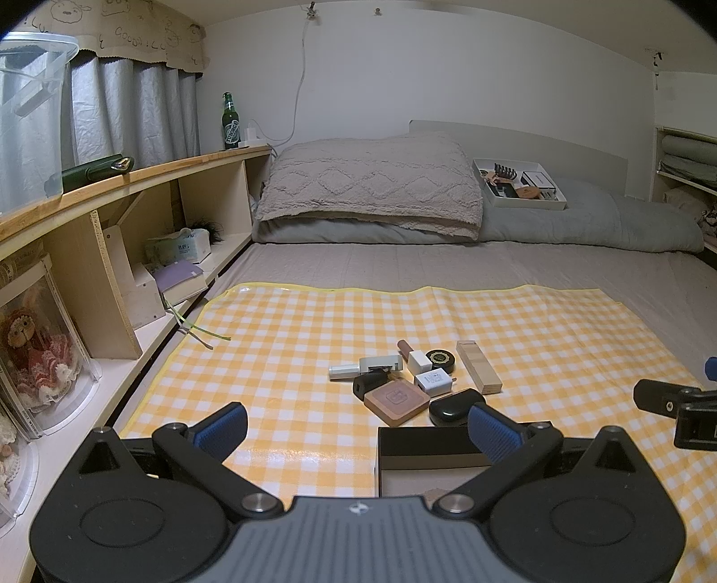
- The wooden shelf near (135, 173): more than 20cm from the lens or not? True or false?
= True
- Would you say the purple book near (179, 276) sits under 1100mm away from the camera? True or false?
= True
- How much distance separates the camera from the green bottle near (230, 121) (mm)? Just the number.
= 1095
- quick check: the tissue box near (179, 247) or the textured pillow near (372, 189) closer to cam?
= tissue box
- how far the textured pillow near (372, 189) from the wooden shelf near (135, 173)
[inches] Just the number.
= 27.8
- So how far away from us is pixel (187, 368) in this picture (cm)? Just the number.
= 48.9
